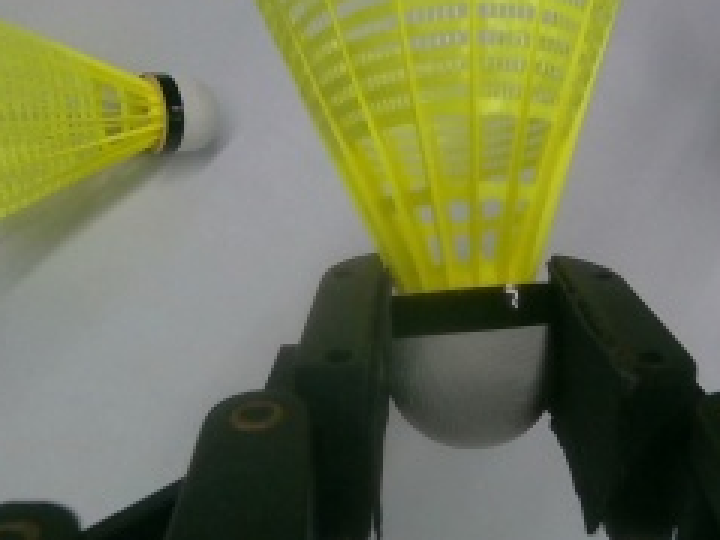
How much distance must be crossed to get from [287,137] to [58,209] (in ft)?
0.277

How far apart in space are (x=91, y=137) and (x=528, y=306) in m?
0.163

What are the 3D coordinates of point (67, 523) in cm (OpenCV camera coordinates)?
(-2.7, 2.4, 6.2)

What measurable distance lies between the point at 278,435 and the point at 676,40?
34.3 centimetres

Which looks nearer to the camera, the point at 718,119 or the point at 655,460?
the point at 655,460

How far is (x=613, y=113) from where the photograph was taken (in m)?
0.304

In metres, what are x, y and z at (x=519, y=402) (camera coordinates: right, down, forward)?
(0.021, 0.018, 0.085)

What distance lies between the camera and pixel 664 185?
0.983 ft

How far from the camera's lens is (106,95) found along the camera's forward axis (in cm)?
20.3

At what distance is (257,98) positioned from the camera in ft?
0.834

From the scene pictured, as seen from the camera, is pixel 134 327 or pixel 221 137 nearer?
pixel 134 327

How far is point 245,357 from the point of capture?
8.88 inches

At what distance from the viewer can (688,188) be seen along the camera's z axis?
0.304 meters

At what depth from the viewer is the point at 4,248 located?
0.704 ft

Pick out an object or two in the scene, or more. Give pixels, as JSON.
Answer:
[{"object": "shuttlecock", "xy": [450, 107]}]

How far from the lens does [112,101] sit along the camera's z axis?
204 mm

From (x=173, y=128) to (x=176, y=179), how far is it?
0.024 metres

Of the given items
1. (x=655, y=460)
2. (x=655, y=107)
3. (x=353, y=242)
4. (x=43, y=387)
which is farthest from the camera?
(x=655, y=107)
